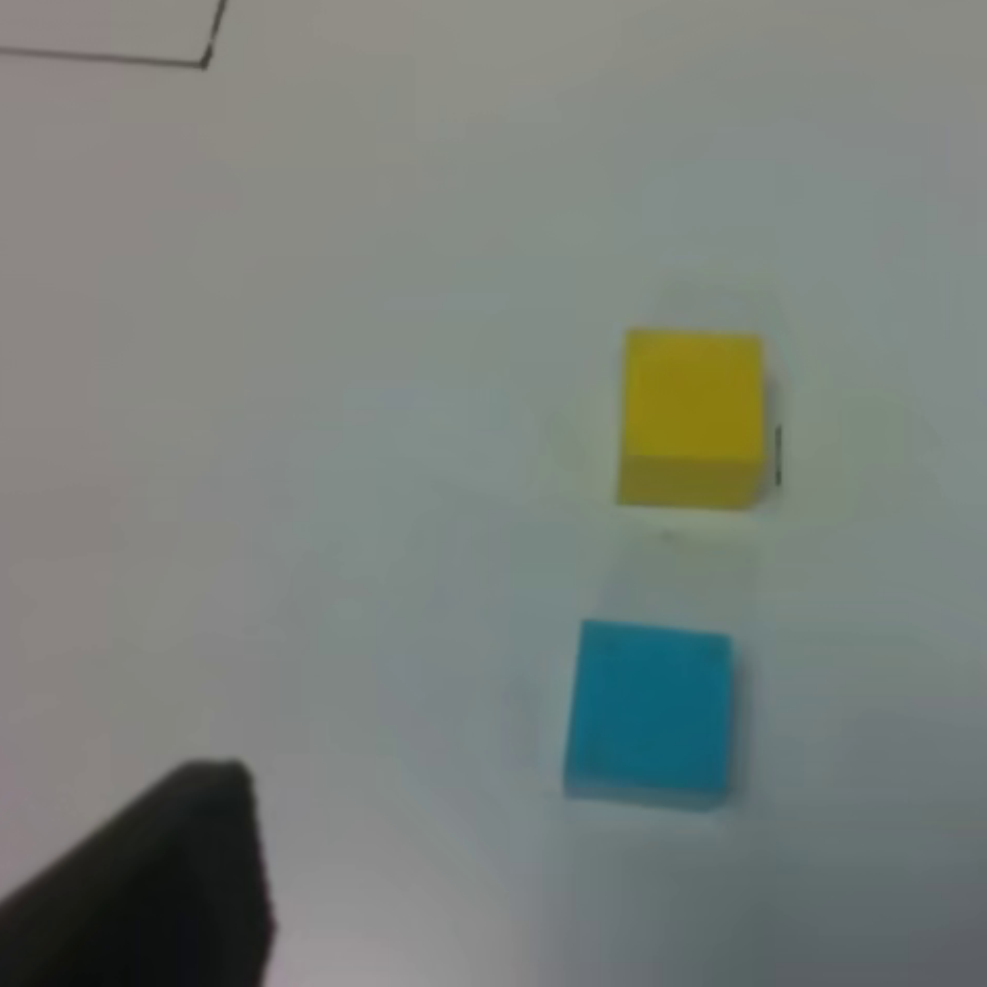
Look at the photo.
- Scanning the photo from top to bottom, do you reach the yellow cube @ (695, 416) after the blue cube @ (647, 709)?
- No
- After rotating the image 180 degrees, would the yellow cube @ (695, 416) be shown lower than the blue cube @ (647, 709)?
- Yes
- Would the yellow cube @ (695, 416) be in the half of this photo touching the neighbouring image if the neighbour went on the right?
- Yes
